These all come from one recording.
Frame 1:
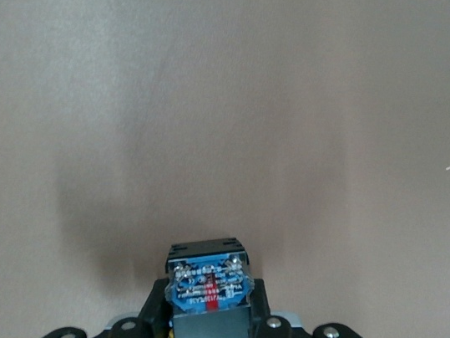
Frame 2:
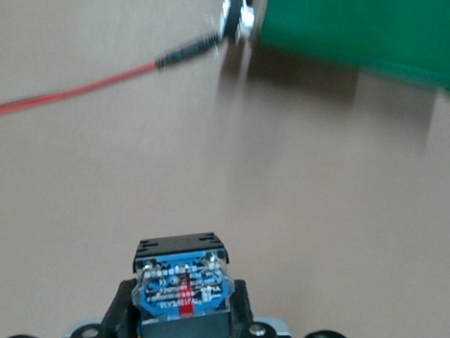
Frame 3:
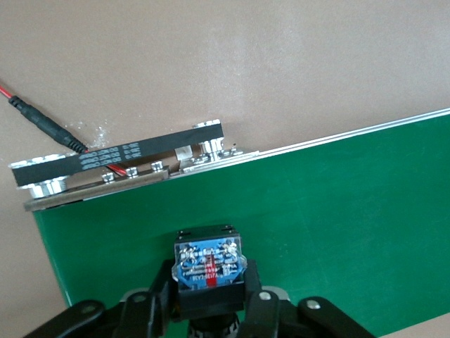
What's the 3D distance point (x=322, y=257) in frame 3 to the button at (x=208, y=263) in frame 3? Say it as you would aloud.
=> Three inches.
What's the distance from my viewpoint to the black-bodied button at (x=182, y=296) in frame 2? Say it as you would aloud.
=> Five inches.
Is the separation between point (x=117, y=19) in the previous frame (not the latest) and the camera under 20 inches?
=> Yep.
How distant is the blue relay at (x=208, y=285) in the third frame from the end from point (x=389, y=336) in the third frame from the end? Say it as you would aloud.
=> Four inches.
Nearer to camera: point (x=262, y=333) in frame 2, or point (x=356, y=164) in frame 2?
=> Point (x=262, y=333) in frame 2.
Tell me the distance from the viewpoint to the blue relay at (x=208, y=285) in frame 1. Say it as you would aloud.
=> Five inches.
